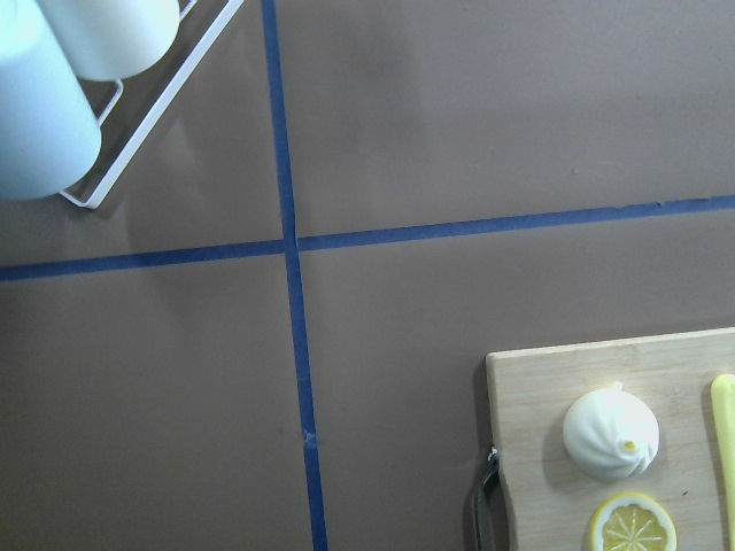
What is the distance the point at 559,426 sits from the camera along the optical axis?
1.180 ft

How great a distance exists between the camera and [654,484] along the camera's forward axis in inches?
14.18

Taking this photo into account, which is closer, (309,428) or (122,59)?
(122,59)

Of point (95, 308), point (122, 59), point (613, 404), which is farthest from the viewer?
point (95, 308)

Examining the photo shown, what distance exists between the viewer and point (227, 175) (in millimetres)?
374

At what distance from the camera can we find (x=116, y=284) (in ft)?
1.207

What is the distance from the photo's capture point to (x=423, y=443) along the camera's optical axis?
1.221 ft

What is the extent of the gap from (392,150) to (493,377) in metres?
0.172

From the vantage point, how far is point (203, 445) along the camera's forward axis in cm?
36.6

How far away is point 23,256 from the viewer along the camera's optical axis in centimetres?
36.6

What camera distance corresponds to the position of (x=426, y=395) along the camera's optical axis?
374 mm

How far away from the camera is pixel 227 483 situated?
366mm

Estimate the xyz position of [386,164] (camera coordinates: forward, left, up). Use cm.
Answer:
(37.8, -1.3, 8.1)

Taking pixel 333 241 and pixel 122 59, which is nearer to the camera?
pixel 122 59

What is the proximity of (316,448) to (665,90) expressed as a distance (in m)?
0.359

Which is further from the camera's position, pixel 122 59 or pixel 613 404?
pixel 613 404

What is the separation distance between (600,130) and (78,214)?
372 millimetres

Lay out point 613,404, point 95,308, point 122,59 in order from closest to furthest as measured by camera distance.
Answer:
point 122,59 → point 613,404 → point 95,308

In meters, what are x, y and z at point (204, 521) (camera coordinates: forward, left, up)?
(0.365, 0.111, -0.166)

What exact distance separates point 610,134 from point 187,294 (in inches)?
12.63

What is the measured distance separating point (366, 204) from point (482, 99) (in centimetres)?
11.3

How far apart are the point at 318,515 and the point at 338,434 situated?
0.057m

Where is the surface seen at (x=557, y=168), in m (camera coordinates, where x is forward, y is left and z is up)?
(0.383, -0.136, 0.079)
